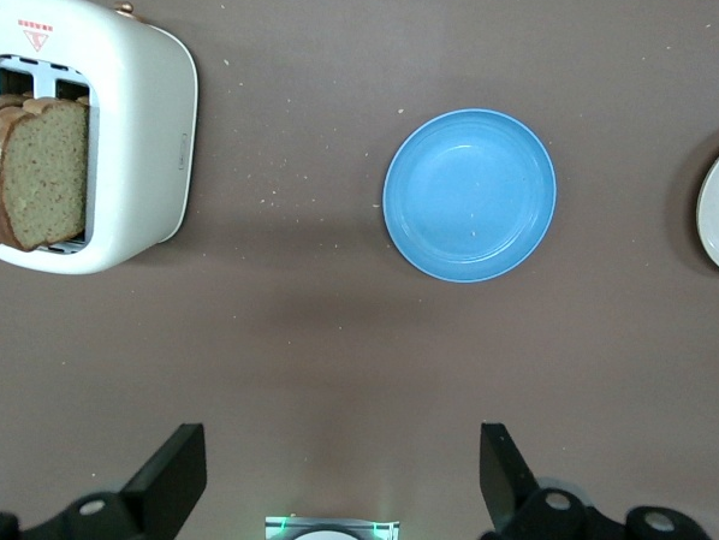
In camera coordinates, the bread @ [35, 142] has a depth of 32.4cm.
Aligning the claw with the blue plate @ [470, 190] in the gripper's frame takes 12.2cm to the right and 10.5cm up.
The gap between the jaw tips and the toaster @ [61, 46] is about 36.4cm.
